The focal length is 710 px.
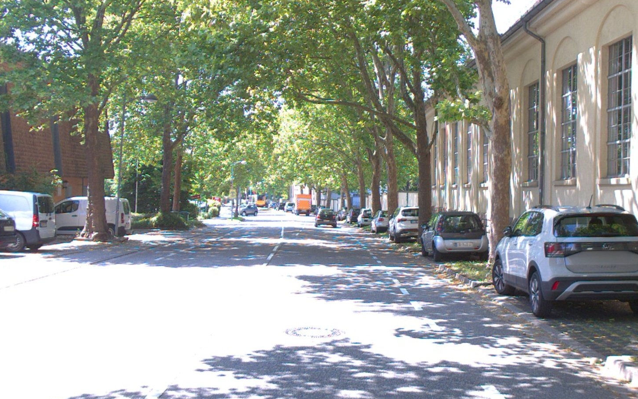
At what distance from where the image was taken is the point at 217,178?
7922 centimetres

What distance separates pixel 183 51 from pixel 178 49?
182mm

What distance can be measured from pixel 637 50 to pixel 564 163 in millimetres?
6053

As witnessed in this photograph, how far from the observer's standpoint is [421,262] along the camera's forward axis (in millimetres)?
21624

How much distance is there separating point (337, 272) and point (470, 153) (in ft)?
57.5

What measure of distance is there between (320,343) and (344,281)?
7.40 metres

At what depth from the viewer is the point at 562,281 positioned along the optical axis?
974 centimetres

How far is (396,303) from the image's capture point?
12.0 m

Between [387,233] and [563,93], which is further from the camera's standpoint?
[387,233]

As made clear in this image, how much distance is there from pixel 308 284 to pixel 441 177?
29221 millimetres

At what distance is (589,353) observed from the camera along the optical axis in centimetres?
790

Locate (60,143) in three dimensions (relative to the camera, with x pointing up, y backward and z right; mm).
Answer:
(2759, -37522, -13324)

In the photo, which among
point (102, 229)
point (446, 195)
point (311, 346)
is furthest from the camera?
point (446, 195)

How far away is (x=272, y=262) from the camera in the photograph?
20.7m

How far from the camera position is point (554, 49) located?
70.9 feet

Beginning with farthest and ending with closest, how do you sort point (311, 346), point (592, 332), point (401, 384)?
1. point (592, 332)
2. point (311, 346)
3. point (401, 384)

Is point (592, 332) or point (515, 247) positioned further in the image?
point (515, 247)

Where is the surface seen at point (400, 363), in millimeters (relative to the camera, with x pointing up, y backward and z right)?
(-1616, -7306, 845)

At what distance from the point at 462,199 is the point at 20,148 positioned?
21.1 meters

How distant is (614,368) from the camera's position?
7.03 m

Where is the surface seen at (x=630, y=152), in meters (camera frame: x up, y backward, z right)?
(1.07, -16.76, 7.47)

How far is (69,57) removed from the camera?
85.0 feet

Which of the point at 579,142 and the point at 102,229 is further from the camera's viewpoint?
the point at 102,229
